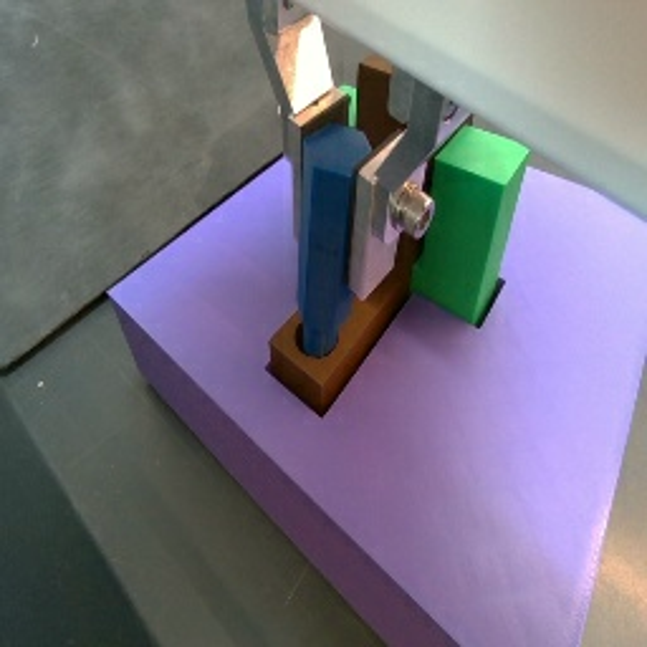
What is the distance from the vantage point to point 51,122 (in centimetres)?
28.2

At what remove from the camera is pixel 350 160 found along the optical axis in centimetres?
11.9

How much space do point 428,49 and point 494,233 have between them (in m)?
0.103

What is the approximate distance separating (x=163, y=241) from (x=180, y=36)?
14.3 centimetres

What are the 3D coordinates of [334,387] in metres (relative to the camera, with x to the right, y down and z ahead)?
(0.008, 0.020, 0.169)

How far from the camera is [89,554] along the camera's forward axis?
0.621ft

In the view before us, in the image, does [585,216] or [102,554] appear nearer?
[102,554]

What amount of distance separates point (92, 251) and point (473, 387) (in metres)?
0.268

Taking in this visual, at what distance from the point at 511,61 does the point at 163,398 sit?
0.220 meters

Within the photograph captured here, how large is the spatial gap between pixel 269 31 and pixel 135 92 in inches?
10.07

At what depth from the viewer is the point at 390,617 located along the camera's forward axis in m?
0.143

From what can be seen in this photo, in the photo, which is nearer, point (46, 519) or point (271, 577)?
point (271, 577)

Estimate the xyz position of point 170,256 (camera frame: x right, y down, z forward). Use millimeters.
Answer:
(-84, -30, 228)

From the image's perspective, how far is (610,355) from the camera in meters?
0.172

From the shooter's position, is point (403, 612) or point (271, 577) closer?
point (403, 612)

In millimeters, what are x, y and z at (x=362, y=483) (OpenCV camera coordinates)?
(17, 44, 146)

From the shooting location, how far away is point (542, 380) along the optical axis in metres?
0.167

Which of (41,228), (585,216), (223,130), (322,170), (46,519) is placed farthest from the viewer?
(223,130)

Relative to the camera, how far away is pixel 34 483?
0.212 metres

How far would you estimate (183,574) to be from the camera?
182 millimetres

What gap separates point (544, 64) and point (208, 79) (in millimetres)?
352

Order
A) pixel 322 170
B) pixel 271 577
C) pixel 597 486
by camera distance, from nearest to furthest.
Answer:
pixel 322 170 < pixel 597 486 < pixel 271 577

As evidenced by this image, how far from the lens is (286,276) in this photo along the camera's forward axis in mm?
213
